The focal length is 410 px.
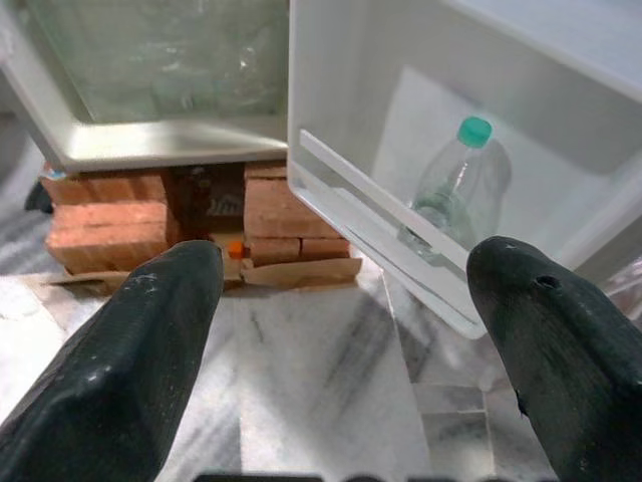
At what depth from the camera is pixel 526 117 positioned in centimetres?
35.5

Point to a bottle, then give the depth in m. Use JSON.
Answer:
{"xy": [456, 192], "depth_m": 0.450}

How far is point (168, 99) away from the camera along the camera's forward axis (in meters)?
0.739

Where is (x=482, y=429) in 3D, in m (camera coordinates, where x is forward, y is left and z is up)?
(0.749, -0.293, -0.351)

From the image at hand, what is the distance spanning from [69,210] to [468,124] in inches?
29.48

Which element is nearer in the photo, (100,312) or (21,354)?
(100,312)

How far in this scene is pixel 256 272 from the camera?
82.1 cm

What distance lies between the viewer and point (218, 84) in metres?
0.733

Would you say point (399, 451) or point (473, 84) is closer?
point (473, 84)

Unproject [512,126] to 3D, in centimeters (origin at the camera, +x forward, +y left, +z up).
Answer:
(37.0, -17.2, 10.4)

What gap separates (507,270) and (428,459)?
753mm

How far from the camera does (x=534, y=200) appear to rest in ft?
1.279

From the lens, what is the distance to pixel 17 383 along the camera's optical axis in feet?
2.418

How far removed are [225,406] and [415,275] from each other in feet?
1.487

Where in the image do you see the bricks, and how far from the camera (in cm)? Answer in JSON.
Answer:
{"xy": [111, 215], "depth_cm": 78.2}

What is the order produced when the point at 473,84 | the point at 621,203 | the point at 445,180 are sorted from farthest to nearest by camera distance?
the point at 445,180, the point at 473,84, the point at 621,203

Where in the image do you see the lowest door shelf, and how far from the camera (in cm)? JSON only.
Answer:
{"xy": [391, 226], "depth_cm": 53.1}

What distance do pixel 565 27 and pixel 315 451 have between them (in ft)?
2.292

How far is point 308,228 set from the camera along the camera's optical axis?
764 mm

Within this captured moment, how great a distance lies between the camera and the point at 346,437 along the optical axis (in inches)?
28.61
